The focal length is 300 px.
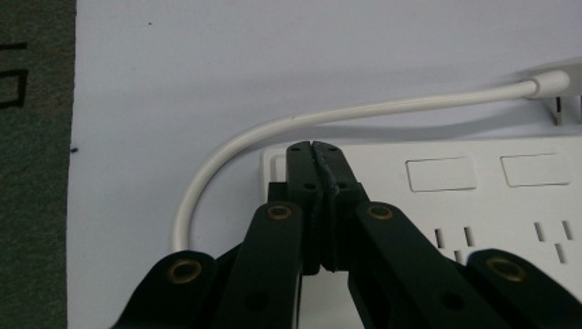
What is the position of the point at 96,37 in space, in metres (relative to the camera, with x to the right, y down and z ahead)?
(-0.109, -0.071, 0.165)

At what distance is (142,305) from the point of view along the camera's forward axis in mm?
50

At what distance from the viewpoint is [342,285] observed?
111mm

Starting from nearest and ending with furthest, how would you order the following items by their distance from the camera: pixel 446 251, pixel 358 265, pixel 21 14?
1. pixel 358 265
2. pixel 446 251
3. pixel 21 14

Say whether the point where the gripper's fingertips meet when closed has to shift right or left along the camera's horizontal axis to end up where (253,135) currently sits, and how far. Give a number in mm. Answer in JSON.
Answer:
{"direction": "left", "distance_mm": 28}

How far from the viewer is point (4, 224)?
0.740 metres

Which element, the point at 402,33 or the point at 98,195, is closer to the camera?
the point at 98,195

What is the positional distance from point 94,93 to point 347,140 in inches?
5.36

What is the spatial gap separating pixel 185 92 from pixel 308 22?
8.2cm

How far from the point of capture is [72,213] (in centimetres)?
13.9

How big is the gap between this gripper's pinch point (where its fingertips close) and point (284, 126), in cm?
4.5

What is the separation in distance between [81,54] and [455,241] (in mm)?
207

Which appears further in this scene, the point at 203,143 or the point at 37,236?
the point at 37,236

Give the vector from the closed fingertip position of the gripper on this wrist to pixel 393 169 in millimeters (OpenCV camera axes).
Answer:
(34, -5, 14)

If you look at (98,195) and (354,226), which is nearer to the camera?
(354,226)

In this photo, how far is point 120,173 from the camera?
0.145 metres

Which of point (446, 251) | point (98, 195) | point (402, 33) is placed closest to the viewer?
point (446, 251)

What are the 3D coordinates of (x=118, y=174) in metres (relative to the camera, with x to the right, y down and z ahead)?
(-0.084, 0.005, 0.145)

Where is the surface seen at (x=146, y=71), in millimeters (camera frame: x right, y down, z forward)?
(-79, -51, 161)

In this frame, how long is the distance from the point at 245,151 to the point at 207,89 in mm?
41

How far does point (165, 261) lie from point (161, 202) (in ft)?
0.299

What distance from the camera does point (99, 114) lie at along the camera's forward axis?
0.153 meters

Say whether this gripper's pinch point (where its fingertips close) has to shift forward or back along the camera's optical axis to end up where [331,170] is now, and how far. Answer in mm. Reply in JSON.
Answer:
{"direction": "back", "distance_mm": 26}

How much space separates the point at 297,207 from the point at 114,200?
0.359ft

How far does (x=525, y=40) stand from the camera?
182mm

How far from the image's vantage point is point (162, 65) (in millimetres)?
163

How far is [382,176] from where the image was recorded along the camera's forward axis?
127 mm
